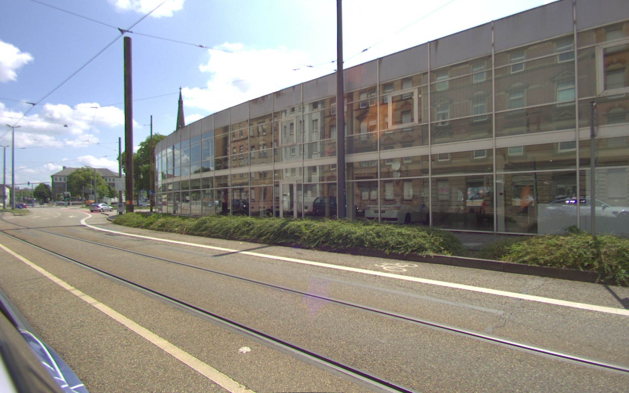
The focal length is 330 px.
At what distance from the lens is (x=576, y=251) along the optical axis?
5.89 m

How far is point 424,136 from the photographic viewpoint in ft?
41.0

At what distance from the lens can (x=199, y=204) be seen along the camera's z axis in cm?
2625

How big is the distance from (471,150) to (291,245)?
289 inches

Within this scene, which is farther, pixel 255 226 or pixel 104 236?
pixel 104 236

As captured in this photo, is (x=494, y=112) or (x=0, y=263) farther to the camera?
(x=494, y=112)

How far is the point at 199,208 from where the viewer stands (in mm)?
25651

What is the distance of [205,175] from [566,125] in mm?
20099

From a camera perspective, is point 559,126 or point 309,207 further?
point 309,207

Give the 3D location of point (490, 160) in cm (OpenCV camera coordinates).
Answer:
(663, -125, 1198)

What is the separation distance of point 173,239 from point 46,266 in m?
5.01

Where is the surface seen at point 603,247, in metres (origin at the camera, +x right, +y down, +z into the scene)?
(5.12, 0.87, 5.69)

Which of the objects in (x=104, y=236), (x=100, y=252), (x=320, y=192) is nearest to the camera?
(x=100, y=252)

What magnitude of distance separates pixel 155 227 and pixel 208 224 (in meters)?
4.78

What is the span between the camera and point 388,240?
8.15 meters

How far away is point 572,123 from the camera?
966 cm

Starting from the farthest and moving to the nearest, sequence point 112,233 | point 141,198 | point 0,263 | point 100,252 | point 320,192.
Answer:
point 141,198
point 320,192
point 112,233
point 100,252
point 0,263

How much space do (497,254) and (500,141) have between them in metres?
5.34

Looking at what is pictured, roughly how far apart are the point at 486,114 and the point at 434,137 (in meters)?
1.85

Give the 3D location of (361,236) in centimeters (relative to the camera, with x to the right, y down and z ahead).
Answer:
(137, 105, 861)

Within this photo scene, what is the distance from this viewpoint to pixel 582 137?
9.42 metres

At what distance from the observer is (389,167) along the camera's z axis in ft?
48.1

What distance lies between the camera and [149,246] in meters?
10.3
